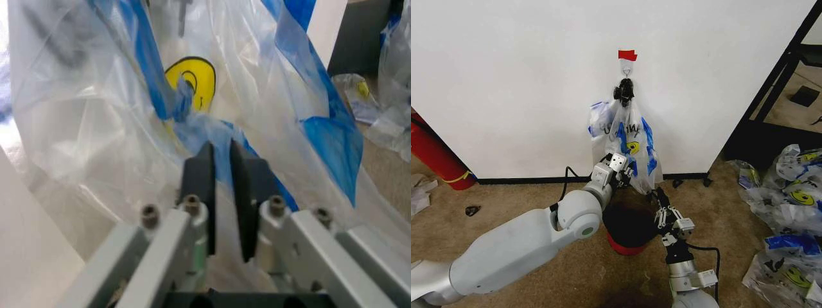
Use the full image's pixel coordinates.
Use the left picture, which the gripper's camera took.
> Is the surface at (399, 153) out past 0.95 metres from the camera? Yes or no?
No.
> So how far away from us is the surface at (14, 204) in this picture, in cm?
27.5 centimetres.
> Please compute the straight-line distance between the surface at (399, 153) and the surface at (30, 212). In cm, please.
90.7 centimetres.
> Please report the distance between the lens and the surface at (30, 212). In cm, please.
29.1 centimetres.
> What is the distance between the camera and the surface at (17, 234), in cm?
29.7 centimetres.
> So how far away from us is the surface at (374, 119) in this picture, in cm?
70.8 centimetres.
